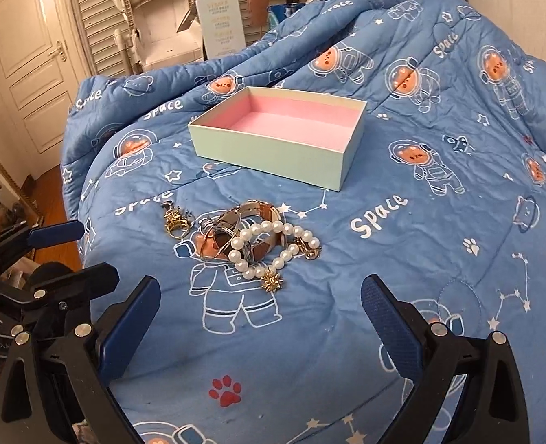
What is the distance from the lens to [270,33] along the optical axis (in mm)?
456

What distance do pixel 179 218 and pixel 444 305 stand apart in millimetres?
257

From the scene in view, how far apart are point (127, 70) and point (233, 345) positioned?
56.10 inches

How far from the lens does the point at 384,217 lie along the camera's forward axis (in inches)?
8.87

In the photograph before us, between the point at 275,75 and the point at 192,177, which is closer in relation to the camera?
the point at 192,177

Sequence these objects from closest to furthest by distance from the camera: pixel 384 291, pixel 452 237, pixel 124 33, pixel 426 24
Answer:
1. pixel 384 291
2. pixel 452 237
3. pixel 426 24
4. pixel 124 33

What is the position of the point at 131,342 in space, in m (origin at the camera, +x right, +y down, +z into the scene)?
(-0.051, 0.046, 0.074)

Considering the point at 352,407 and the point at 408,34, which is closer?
the point at 352,407

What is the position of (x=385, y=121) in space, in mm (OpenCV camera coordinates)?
(184, -157, 352)

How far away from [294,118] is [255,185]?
173mm

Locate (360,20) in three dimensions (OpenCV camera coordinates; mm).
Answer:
(184, -397, 359)

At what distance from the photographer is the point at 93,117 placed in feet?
1.07

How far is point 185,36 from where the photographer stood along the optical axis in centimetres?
104.7

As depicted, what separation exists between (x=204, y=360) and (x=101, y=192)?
264 mm

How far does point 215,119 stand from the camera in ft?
1.08

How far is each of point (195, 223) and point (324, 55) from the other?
0.36 m

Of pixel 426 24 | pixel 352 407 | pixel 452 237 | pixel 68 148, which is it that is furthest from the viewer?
pixel 68 148

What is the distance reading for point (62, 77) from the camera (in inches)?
47.32

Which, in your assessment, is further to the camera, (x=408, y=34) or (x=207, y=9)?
(x=207, y=9)

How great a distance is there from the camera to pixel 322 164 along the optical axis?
240 mm

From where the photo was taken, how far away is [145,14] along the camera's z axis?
2.871 feet

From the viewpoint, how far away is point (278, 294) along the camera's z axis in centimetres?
18.4

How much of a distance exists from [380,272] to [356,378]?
3.43 inches
